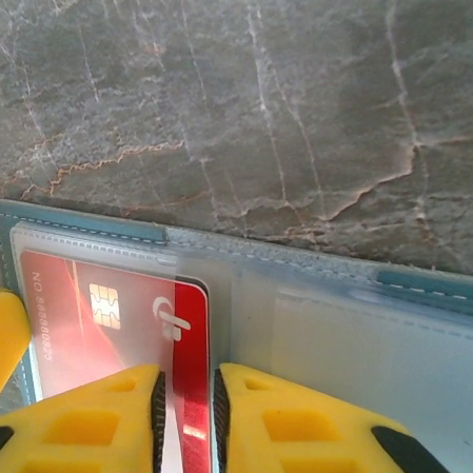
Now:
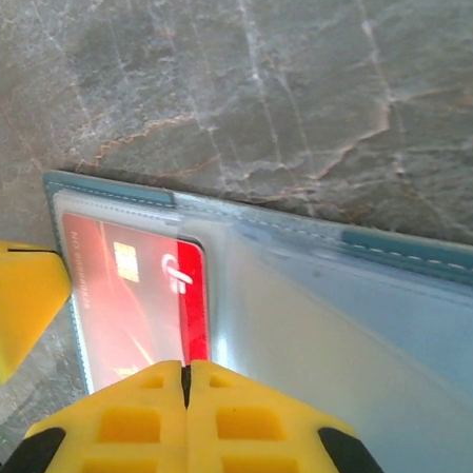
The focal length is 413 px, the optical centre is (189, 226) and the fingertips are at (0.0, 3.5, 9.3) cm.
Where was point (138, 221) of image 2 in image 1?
[123, 260]
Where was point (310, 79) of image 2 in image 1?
[327, 115]
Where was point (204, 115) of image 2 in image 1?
[196, 144]
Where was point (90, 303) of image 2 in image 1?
[53, 355]
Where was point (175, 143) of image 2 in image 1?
[157, 173]
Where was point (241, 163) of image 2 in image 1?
[239, 199]
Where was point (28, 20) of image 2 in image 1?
out of view
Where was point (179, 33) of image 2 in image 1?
[170, 51]
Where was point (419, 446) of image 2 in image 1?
out of view
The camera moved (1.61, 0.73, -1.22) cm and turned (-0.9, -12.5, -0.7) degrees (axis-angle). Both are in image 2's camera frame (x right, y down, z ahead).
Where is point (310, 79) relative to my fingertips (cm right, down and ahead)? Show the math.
In image 1: (327, 115)
Lens distortion: small
Corrected for the turn = (327, 115) rotated by (0.9, 12.5, 0.7) degrees = (440, 98)
Parallax in x = 440 - 310 = 130 px
Pixels from centre = 440 - 189 = 251 px
Depth = (focal length · move right - pixels from centre · move ahead) / parallax = (413 · 1.61 - 251 · (-1.22)) / 130 = (664.93 - (-306.22)) / 130 = 971.15 / 130 = 7.5 cm
Right of the camera = (x - centre x) · depth / focal length = (310 - 189) · 7.5 / 413 = 2.2 cm
Down from the camera = (y - centre y) · depth / focal length = (79 - 226) · 7.5 / 413 = -2.7 cm
From the fingertips = (right, down, depth) - fingertips = (2.2, -2.7, 7.5) - (0.0, 3.5, 9.3) = (2.2, -6.2, -1.8) cm
Would closing now pinch that exact spot? no
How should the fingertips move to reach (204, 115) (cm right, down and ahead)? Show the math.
In image 1: (196, 144)
Lens distortion: small
Corrected for the turn = (196, 144) rotated by (0.9, 12.5, 0.7) degrees = (289, 135)
Parallax in x = 289 - 204 = 85 px
Pixels from centre = 289 - 189 = 100 px
Depth = (focal length · move right - pixels from centre · move ahead) / parallax = (413 · 1.61 - 100 · (-1.22)) / 85 = (664.93 - (-122)) / 85 = 786.93 / 85 = 9.3 cm
Right of the camera = (x - centre x) · depth / focal length = (204 - 189) · 9.3 / 413 = 0.3 cm
Down from the camera = (y - centre y) · depth / focal length = (115 - 226) · 9.3 / 413 = -2.5 cm
From the fingertips = (right, down, depth) - fingertips = (0.3, -2.5, 9.3) - (0.0, 3.5, 9.3) = (0.3, -6.0, 0.0) cm
Would closing now pinch that exact spot? no
